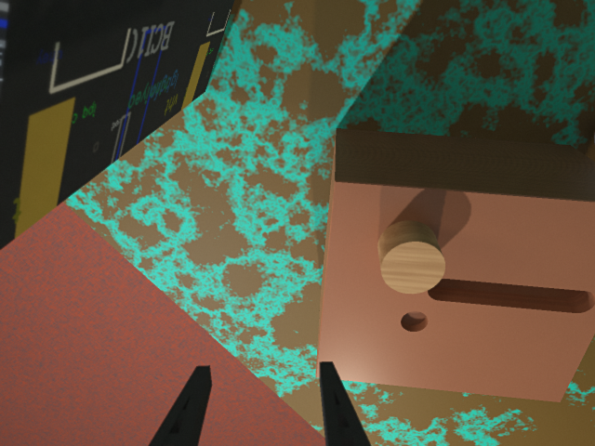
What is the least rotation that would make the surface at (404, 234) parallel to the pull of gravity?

Approx. 0°

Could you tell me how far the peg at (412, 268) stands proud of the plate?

Approx. 0.02 metres

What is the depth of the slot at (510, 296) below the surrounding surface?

Approx. 0.01 metres

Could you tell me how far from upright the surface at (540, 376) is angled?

Approx. 90°

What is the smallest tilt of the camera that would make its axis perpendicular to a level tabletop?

Approx. 29°

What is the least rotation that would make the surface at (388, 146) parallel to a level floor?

Approx. 90°

